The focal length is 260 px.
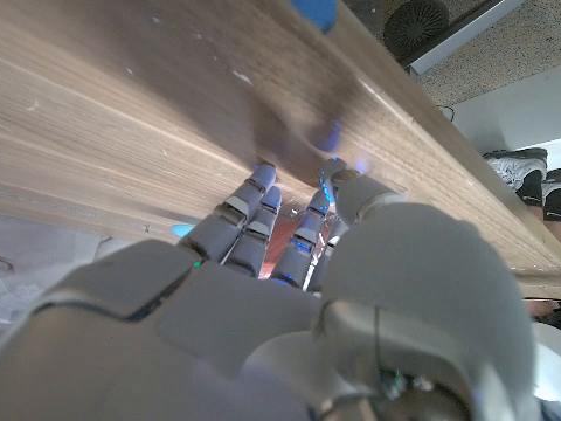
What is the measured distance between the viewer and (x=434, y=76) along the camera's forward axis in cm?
87.7

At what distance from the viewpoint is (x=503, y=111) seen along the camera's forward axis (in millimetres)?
914

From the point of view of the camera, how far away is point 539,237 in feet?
0.682

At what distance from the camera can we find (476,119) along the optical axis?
38.09 inches

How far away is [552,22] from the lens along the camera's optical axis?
672mm

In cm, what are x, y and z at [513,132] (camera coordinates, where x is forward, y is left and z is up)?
(90.0, -84.6, 26.0)

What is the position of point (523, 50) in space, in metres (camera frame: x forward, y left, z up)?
(0.745, -0.723, 0.438)

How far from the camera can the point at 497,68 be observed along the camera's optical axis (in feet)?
2.650

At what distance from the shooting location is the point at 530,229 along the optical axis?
193mm

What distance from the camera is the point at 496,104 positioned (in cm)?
90.9

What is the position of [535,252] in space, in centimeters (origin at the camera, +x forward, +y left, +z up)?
(23.5, -24.6, -3.7)

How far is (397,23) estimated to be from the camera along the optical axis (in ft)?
2.256
